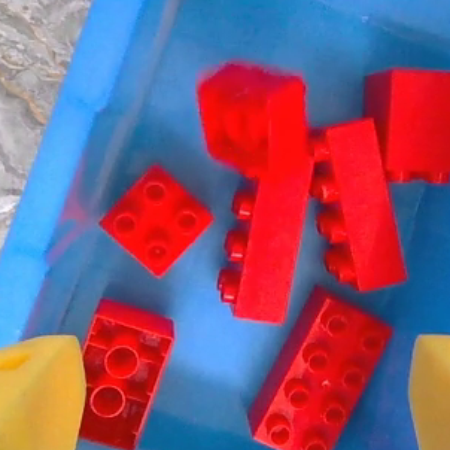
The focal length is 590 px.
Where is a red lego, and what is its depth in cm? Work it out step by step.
Position in the image: (318, 377)
Edge pixels: (278, 358), (357, 400)
Span in pixels = sqrt((357 - 278)**2 + (400 - 358)**2) = 89 px
True span ~ 3.5 cm
Depth = focal length * true span / span in pixels = 590 * 3.5 / 89 = 23.2 cm
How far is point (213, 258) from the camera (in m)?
0.245
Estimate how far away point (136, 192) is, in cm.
22.0
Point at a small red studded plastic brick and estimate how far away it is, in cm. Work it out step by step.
Position in the image: (130, 340)
Edge pixels: (95, 442), (139, 310)
Span in pixels = sqrt((139 - 95)**2 + (442 - 310)**2) = 139 px
True span ~ 5.1 cm
Depth = focal length * true span / span in pixels = 590 * 5.1 / 139 = 21.6 cm
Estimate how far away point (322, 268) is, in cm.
25.0
